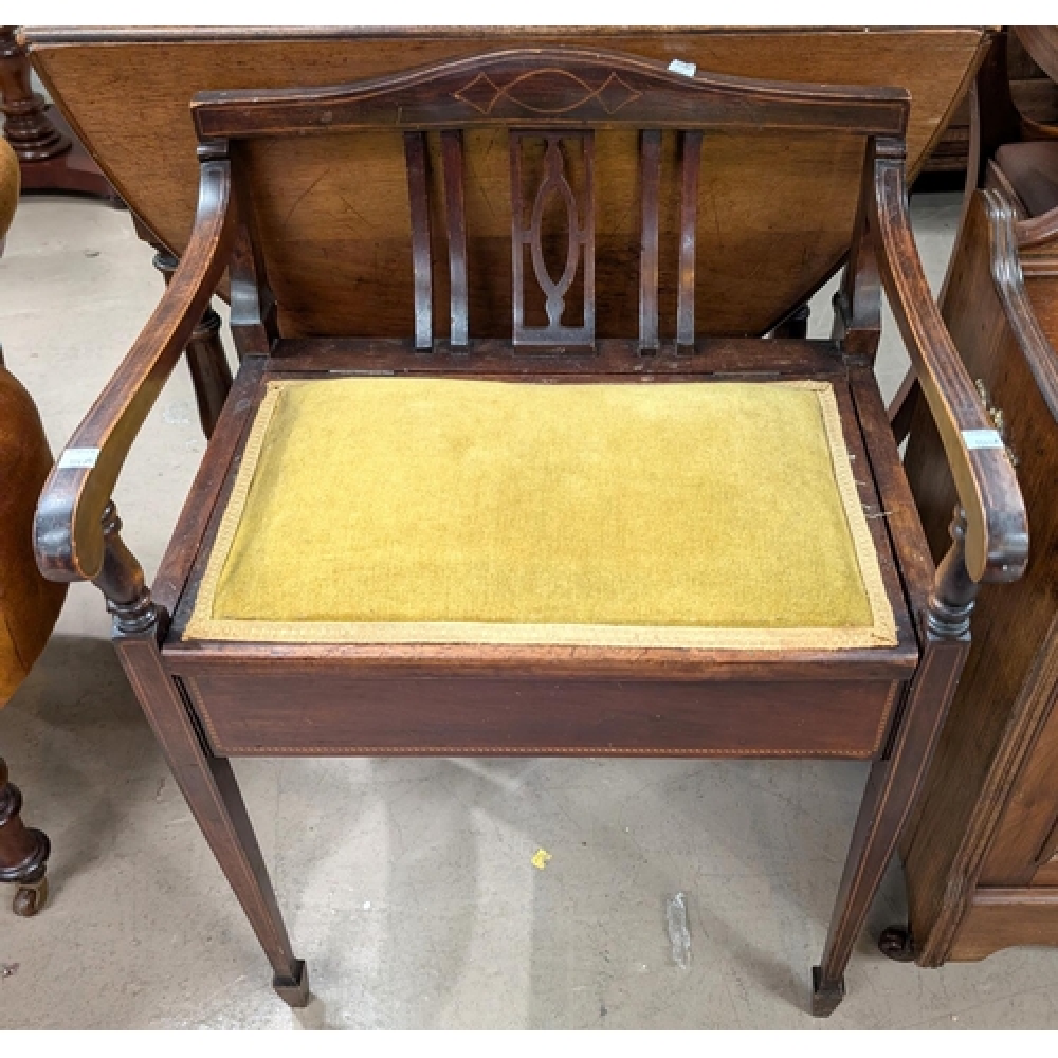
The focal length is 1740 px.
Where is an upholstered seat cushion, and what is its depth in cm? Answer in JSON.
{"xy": [549, 517], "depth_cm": 116.4}
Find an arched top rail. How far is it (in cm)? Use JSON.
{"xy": [555, 100], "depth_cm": 123.3}
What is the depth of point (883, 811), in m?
1.195
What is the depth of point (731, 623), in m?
1.115
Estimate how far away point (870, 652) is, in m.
1.099
